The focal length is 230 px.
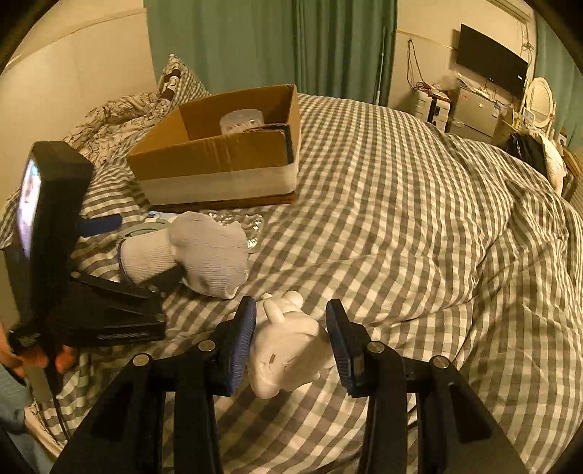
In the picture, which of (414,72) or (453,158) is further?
(414,72)

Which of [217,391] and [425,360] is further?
[425,360]

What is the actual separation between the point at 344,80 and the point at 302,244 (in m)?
2.213

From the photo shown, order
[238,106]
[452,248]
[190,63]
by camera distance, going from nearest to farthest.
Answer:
[452,248]
[238,106]
[190,63]

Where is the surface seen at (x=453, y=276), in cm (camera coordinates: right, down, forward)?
(18.2, 4.3, 20.3)

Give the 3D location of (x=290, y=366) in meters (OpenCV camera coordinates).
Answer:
(0.000, 0.063, 0.097)

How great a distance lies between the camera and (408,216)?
256mm

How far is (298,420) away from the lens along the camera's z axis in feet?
0.372

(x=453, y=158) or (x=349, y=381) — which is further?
(x=453, y=158)

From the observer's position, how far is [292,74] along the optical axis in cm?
179.8

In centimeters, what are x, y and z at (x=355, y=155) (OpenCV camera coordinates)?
(10.3, -13.2, 34.0)

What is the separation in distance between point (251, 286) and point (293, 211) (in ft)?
0.355

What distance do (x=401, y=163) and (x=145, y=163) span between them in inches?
14.94

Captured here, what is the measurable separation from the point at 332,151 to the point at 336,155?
0.052ft

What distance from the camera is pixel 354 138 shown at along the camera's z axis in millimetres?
382

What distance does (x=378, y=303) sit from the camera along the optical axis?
0.185 m

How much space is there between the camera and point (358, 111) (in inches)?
18.81

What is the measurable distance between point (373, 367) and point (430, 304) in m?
0.163

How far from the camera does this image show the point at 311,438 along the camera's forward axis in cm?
10.5

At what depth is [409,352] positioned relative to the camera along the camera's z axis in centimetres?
15.8

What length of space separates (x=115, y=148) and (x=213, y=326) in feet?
1.832

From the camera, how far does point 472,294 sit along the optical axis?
19.5cm

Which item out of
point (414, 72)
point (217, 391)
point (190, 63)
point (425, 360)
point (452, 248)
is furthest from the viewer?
point (414, 72)
